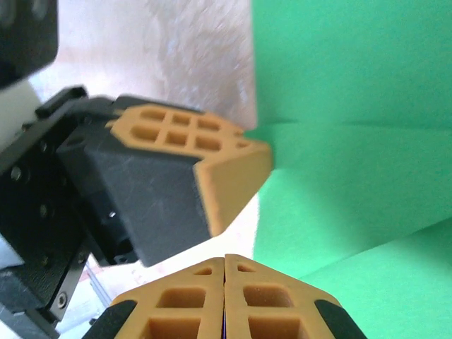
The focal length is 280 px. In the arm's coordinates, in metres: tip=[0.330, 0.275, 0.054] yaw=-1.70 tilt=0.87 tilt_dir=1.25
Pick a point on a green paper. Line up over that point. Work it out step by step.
Green paper: pixel (347, 190)
Spot straight below the gripper: (302, 225)
Offset right in the image ≈ 0.017 m
Offset up in the image ≈ 0.022 m
Image right, in the arm's axes = (cos(yaw), sin(yaw)) = (cos(-1.70), sin(-1.70)) = (-0.129, -0.992)
Image up, in the arm's axes = (-sin(yaw), cos(yaw)) = (0.992, -0.129)
Move = offset right × image right + offset up × image up = 0.017 × (-0.129, -0.992) + 0.022 × (0.992, -0.129) = (0.020, -0.020) m
New position = tip + move = (0.330, 0.275) + (0.020, -0.020) = (0.350, 0.255) m
Length of the move = √(0.020² + (-0.020)²) = 0.028 m
Lined up before moving (within 0.02 m)? 0.028 ≥ 0.02, so no
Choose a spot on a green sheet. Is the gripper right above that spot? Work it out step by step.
Green sheet: pixel (393, 287)
Spot straight below the gripper: (302, 225)
Offset right in the image ≈ 0.037 m
Offset up in the image ≈ -0.008 m
Image right, in the arm's axes = (cos(yaw), sin(yaw)) = (cos(-1.70), sin(-1.70)) = (-0.129, -0.992)
Image up, in the arm's axes = (-sin(yaw), cos(yaw)) = (0.992, -0.129)
Move = offset right × image right + offset up × image up = 0.037 × (-0.129, -0.992) + (-0.008) × (0.992, -0.129) = (-0.013, -0.036) m
New position = tip + move = (0.330, 0.275) + (-0.013, -0.036) = (0.317, 0.239) m
Length of the move = √((-0.013)² + (-0.036)²) = 0.038 m
Lined up (within 0.02 m)? 0.038 ≥ 0.02, so no
